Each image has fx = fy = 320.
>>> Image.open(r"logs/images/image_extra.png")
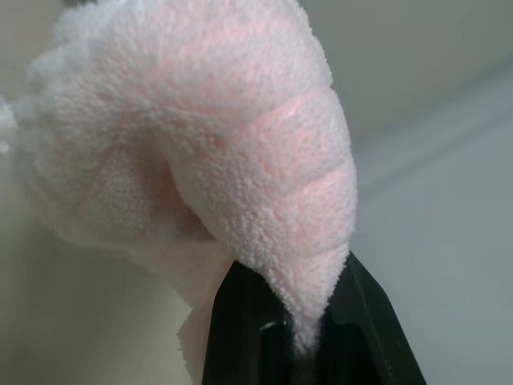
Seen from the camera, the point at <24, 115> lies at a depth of 6.6 centimetres.
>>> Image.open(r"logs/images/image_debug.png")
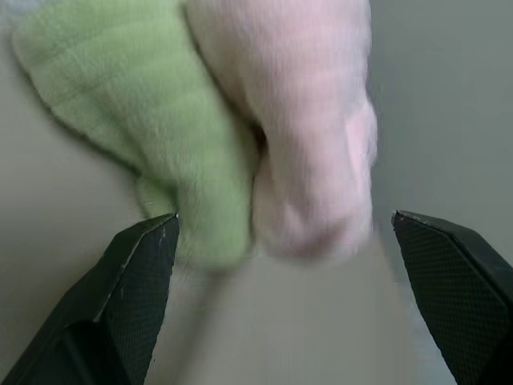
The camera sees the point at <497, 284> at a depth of 6.1 centimetres.
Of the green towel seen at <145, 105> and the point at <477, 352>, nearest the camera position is the point at <477, 352>.
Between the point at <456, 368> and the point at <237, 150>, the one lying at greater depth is the point at <237, 150>.
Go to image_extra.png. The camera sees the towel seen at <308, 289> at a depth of 6.1 centimetres.
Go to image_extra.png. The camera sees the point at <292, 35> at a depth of 6.0 centimetres.
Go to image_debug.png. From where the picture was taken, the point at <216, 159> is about 10.9 centimetres away.
